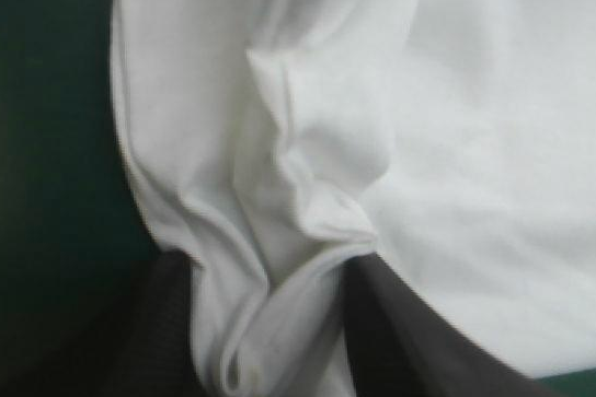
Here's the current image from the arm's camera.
Along its own axes, the gripper should go toward the T-shirt seen at (468, 129) by 4.4 cm to the right and 3.2 cm up.
Only counting the approach direction, the T-shirt seen at (468, 129) is forward of the fingertip plane by 1.4 cm.
